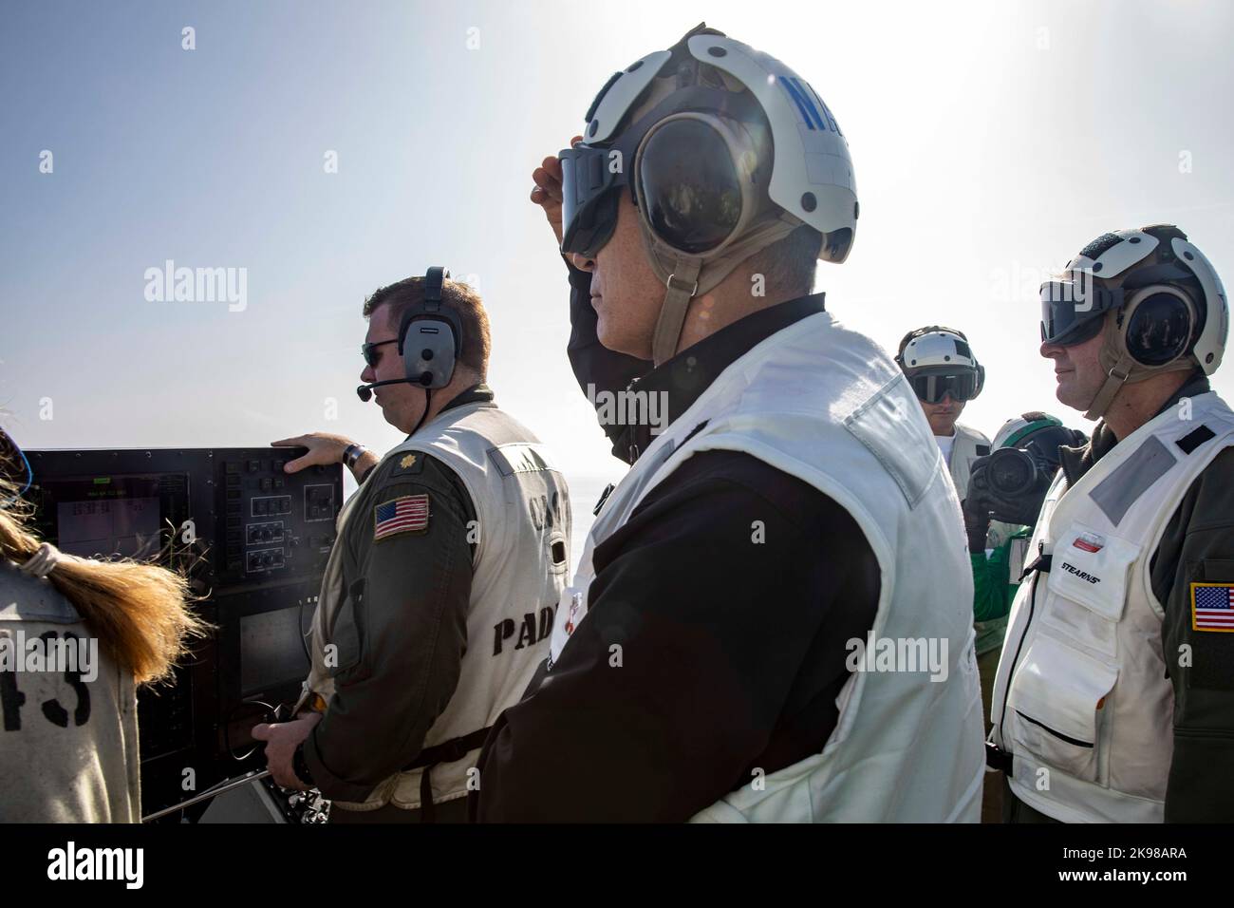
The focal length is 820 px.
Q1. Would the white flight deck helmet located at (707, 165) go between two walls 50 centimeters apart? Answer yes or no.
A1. Yes

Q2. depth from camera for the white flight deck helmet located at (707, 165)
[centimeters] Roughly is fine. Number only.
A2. 80

